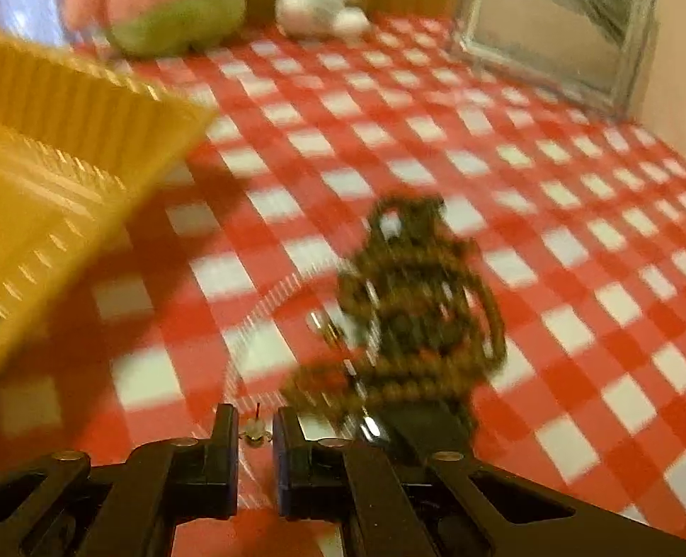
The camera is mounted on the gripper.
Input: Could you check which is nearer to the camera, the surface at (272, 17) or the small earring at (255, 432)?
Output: the small earring at (255, 432)
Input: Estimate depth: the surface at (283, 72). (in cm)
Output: approximately 49.0 cm
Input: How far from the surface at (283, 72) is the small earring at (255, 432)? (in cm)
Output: approximately 38.7 cm
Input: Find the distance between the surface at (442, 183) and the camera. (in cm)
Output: approximately 37.4 cm
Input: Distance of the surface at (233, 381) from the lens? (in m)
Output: approximately 0.228 m
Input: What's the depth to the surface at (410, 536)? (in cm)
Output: approximately 6.5 cm
